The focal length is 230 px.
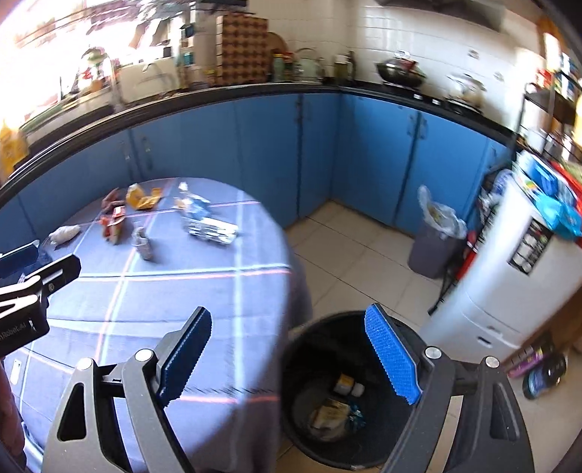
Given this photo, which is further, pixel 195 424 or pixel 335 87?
pixel 335 87

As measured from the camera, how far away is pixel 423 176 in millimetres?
1041

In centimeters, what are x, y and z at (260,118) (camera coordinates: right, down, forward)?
(-11.6, -45.7, 80.6)

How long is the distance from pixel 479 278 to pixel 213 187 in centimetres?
70.8

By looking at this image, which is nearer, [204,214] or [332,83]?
[204,214]

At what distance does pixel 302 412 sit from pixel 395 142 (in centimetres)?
121.2

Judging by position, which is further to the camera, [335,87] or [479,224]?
[335,87]

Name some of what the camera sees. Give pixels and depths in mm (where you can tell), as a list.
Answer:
- black bin (299, 366)
- white appliance (513, 283)
- plastic liner (434, 242): 917 mm

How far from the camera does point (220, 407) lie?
0.493 ft

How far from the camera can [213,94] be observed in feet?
2.010

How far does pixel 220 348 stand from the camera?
0.197 meters

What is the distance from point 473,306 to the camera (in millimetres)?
481

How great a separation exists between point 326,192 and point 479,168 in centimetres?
95.3

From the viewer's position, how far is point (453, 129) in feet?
2.656

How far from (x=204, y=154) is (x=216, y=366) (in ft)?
2.235

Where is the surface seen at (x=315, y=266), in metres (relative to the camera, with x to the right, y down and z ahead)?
(0.121, 0.147, 1.113)

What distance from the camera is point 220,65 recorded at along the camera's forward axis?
888 mm

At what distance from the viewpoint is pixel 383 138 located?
1.086 m
